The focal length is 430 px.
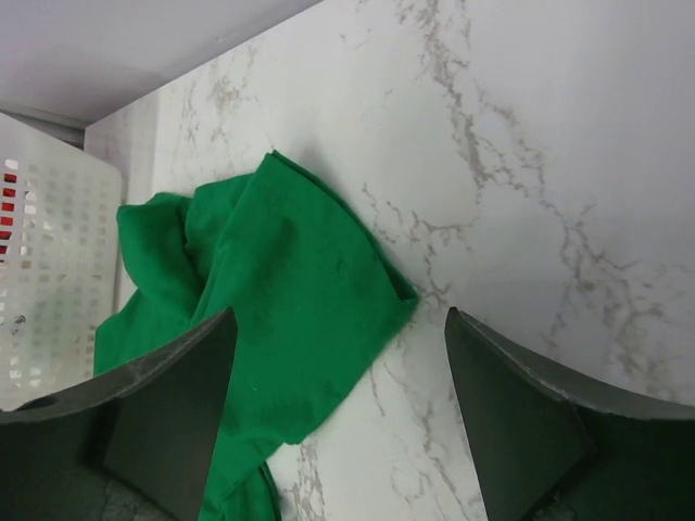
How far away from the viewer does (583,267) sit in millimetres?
125

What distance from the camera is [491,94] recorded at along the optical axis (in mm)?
148

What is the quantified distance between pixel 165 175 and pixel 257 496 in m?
0.242

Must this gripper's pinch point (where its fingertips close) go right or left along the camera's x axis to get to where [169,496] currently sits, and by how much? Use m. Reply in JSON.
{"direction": "left", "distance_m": 0.037}

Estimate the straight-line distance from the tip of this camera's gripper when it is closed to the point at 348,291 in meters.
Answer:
0.036

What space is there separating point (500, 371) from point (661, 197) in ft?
0.221

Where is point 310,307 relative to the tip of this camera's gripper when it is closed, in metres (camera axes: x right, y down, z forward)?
(-0.014, 0.000, 0.046)

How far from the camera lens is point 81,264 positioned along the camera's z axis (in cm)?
35.9

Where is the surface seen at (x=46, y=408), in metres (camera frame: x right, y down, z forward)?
(-0.049, 0.024, 0.069)

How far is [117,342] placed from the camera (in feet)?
1.071

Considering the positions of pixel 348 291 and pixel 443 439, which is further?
pixel 348 291

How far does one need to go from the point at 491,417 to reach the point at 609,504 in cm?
4.2

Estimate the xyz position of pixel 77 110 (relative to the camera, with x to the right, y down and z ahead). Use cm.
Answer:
(-28.8, -16.3, 45.2)

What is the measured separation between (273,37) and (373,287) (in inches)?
6.42

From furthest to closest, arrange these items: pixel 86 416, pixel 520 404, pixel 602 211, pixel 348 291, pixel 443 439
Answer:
pixel 348 291
pixel 443 439
pixel 602 211
pixel 520 404
pixel 86 416

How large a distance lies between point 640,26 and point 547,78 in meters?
0.026

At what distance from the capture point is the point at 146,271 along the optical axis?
0.813 ft

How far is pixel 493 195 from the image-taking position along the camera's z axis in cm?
14.6

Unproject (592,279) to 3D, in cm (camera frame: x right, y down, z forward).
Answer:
(7.2, 0.5, 12.3)

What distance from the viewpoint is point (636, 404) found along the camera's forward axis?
2.70 inches

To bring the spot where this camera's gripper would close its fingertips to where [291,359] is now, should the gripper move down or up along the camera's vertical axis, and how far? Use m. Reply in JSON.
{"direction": "down", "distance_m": 0.026}

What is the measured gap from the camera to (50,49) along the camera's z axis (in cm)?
31.9

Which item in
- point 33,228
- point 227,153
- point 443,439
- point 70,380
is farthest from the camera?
point 70,380

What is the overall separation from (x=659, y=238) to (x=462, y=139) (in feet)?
0.233

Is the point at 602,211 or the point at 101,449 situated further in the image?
the point at 602,211

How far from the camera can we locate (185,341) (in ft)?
0.369
